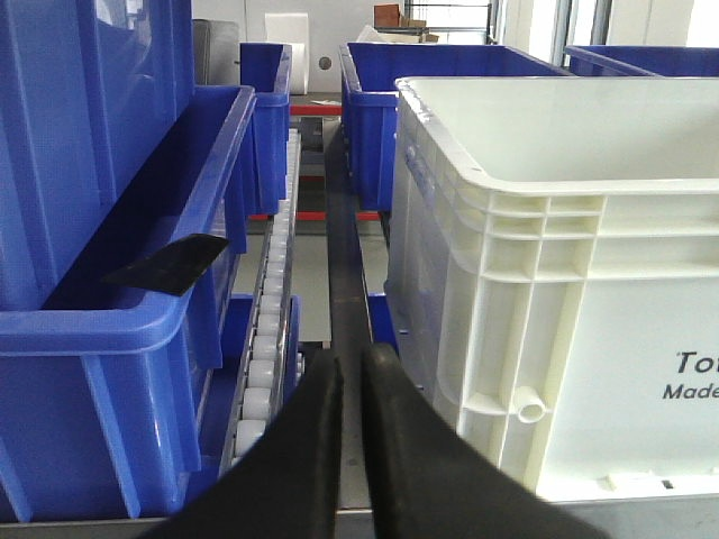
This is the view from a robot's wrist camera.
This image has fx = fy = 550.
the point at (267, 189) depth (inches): 30.3
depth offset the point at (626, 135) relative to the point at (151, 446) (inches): 9.5
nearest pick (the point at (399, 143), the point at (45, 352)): point at (45, 352)
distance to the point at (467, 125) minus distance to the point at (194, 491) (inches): 6.5
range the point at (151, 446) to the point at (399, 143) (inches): 12.6
